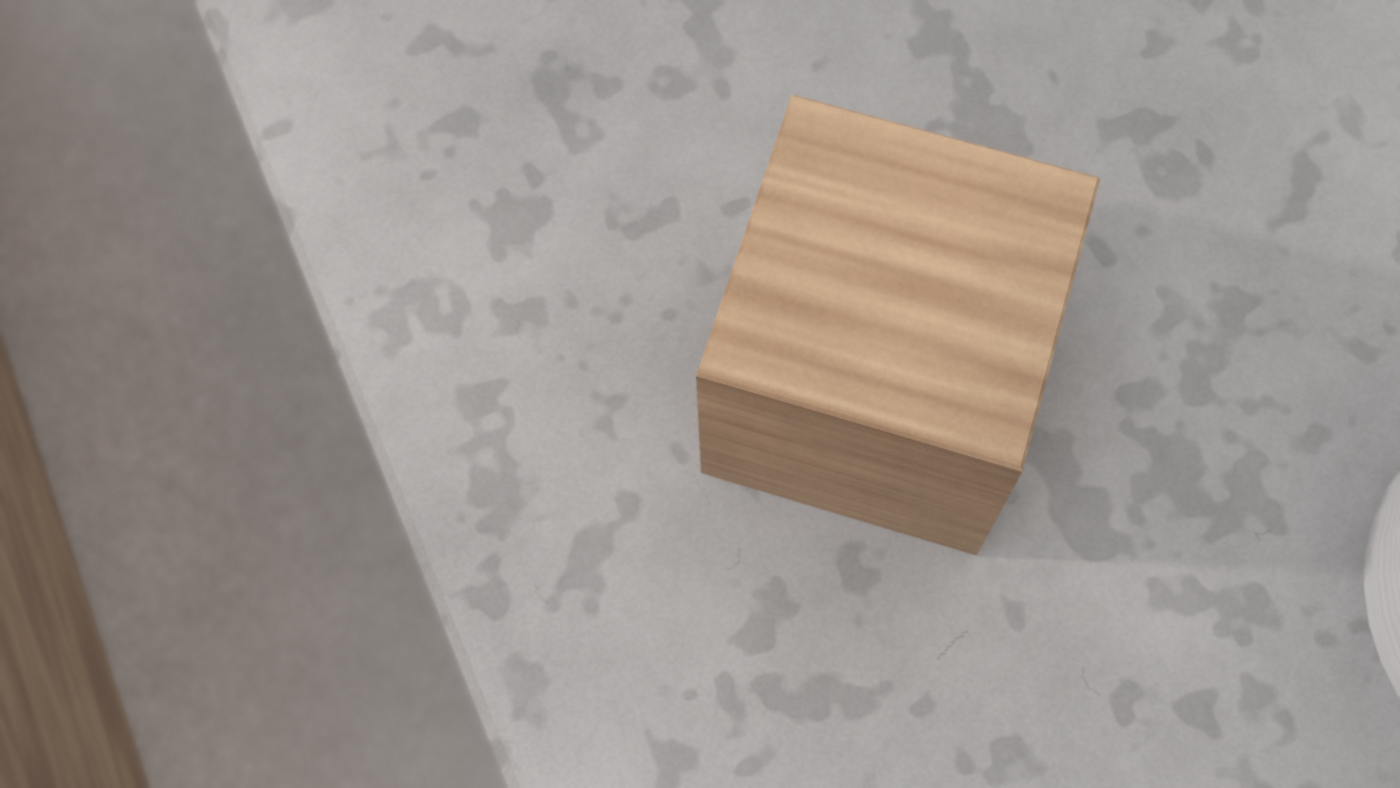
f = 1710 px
**Along the viewing direction, how far away is the cube at <890, 323>? Tell me briefly.**
0.240 metres, roughly.

**Can you estimate how far pixel <954, 347> is from the cube at <890, 323>? Answer in a sentence.**
That's roughly 0.009 metres.

**What's the as-the-crow-flies distance from pixel <750, 322> to pixel <714, 345>? Tell me briefly.**
Around 0.006 metres, point to point.

**What margin of depth does pixel <1028, 462> have over pixel <750, 322>? Answer in a sentence.**
It's 0.041 metres farther away.

**So is pixel <714, 345> further from the camera than 0.17 metres, would you say?**
Yes

